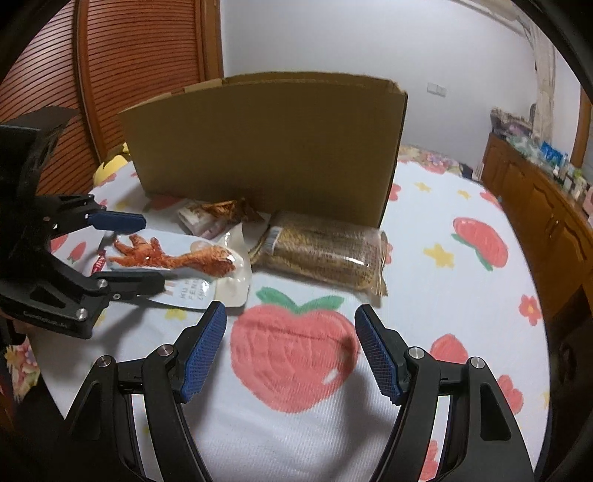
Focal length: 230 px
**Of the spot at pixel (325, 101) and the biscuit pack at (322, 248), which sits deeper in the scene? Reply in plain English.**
Looking at the spot at pixel (325, 101) and the biscuit pack at (322, 248), the one further back is the biscuit pack at (322, 248).

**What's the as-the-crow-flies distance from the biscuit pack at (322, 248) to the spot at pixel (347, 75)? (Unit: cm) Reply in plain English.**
Straight-line distance, the biscuit pack at (322, 248) to the spot at pixel (347, 75): 30.1cm.

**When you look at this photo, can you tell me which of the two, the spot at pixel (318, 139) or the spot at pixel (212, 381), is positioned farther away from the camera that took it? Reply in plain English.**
Comparing how far the spot at pixel (318, 139) and the spot at pixel (212, 381) are from the camera, the farther is the spot at pixel (318, 139).

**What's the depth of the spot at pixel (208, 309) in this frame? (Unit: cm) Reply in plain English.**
Measured from the camera, the spot at pixel (208, 309) is 10.4cm away.

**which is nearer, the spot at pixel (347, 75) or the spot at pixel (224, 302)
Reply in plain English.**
The nearer to the camera, of the spot at pixel (347, 75) and the spot at pixel (224, 302), is the spot at pixel (224, 302).

